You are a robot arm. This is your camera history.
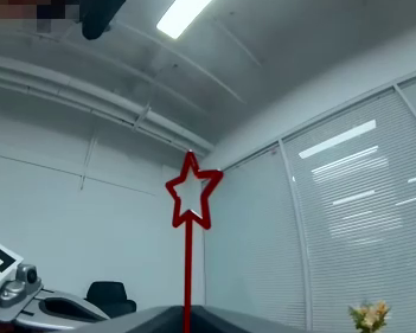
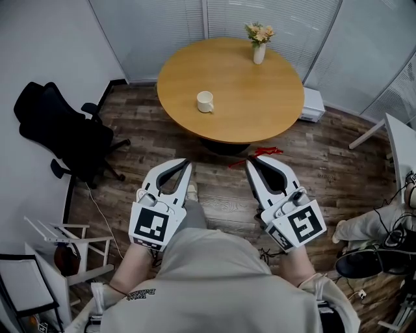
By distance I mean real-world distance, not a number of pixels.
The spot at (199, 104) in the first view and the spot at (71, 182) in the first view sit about 195 cm from each other.
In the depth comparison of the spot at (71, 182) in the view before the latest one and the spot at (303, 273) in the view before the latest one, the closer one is the spot at (303, 273) in the view before the latest one.
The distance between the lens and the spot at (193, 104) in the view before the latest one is 245 cm.
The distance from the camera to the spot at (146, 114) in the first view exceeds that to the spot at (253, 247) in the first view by 25 cm.
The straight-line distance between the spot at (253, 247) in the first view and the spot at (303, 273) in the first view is 50 cm.
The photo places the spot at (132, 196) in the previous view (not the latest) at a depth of 186 cm.
